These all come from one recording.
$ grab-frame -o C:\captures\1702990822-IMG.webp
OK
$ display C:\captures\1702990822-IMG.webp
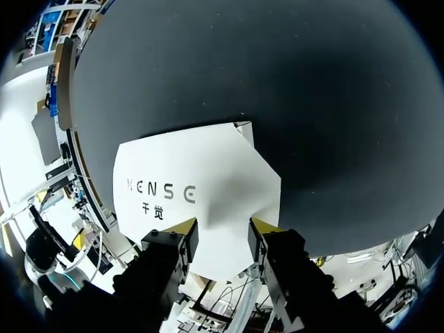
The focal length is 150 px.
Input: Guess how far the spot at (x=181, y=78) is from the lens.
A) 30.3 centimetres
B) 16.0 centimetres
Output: B
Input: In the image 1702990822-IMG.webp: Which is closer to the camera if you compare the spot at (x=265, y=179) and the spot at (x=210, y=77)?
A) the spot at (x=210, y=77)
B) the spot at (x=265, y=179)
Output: B
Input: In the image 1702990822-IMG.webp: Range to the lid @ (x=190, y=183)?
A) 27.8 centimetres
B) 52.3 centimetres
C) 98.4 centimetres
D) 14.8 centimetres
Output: D
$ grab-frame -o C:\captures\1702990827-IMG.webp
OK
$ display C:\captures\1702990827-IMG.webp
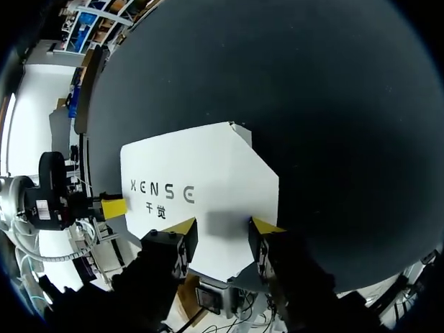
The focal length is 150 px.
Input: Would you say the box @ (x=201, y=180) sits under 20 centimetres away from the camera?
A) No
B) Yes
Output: B
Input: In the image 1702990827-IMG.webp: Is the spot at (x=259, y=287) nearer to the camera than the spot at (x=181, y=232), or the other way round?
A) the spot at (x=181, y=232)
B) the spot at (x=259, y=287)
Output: A
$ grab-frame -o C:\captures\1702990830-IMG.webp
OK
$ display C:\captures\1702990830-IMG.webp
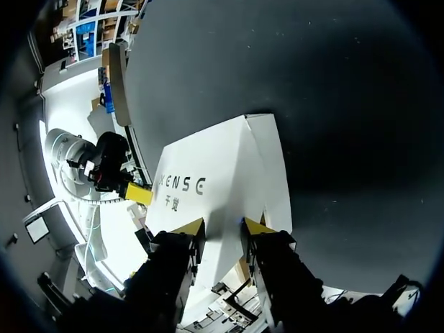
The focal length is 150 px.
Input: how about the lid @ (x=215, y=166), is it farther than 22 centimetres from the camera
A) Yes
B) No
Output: B
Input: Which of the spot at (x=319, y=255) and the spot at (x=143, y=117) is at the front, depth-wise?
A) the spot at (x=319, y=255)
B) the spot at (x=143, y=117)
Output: A
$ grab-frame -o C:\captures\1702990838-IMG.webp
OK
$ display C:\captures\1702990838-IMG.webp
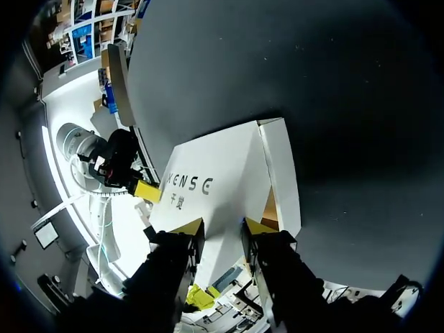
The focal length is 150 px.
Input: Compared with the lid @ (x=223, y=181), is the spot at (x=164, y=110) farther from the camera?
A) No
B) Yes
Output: B
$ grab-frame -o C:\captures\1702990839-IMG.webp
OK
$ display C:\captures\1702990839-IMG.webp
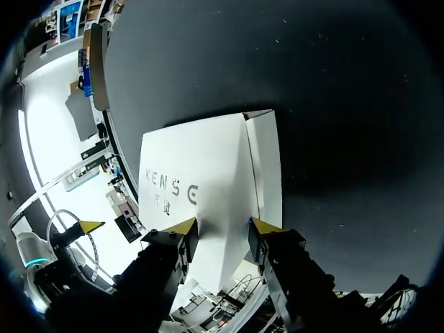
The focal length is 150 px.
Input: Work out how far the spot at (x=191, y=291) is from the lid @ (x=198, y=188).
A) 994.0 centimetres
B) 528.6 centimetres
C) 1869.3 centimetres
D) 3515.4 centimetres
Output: B
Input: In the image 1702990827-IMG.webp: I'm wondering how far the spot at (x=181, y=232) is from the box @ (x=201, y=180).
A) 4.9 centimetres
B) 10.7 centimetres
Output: A
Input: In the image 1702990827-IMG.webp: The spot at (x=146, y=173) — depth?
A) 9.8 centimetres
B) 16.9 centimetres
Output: B
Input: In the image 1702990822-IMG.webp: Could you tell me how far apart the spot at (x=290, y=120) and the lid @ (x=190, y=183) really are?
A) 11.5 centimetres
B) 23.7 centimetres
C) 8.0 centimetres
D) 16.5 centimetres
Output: A
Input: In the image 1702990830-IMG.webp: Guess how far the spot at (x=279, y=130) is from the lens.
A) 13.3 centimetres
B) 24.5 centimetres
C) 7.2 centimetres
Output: A
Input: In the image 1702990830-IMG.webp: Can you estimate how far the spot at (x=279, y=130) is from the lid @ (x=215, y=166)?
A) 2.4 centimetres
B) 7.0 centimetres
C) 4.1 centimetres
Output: B
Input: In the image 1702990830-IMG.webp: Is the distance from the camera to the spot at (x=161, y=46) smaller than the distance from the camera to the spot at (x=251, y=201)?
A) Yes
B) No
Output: B
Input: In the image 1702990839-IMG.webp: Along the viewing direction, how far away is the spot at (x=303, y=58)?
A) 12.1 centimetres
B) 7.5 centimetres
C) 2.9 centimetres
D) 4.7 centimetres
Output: B
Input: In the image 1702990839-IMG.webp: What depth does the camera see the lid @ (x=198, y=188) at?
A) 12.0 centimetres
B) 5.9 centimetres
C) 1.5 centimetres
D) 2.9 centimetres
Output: A
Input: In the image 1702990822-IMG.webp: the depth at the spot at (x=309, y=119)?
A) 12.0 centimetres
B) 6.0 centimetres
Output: A
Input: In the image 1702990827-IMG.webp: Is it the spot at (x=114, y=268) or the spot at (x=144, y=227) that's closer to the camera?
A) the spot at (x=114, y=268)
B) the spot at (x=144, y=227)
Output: B
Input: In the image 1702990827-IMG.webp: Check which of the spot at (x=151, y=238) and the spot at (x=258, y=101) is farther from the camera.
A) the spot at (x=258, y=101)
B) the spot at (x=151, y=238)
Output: A
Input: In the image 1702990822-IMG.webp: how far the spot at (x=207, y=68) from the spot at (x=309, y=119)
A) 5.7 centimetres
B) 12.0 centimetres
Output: B
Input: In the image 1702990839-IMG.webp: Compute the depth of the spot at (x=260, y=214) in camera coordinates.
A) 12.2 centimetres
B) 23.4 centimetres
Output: A
